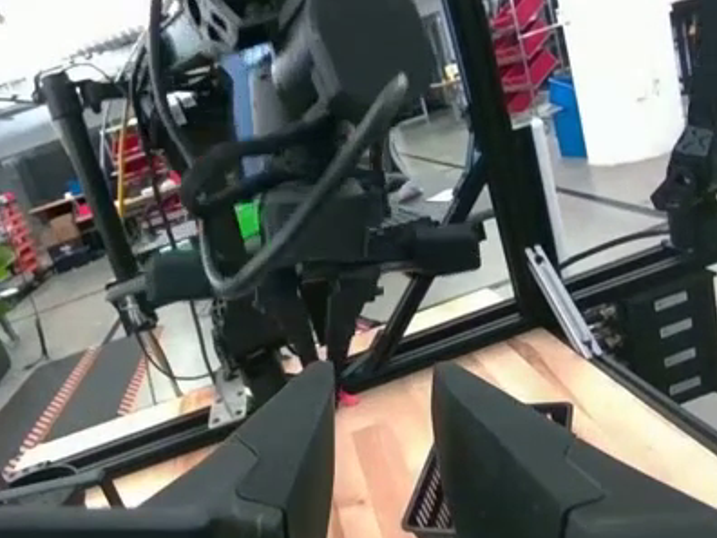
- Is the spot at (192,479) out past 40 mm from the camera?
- yep
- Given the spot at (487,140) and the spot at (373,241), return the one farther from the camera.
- the spot at (487,140)
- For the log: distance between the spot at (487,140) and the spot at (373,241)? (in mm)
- 429 mm
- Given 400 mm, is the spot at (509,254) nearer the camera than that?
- nope
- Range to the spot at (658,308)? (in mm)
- 789 mm
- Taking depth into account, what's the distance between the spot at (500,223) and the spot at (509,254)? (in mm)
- 43 mm
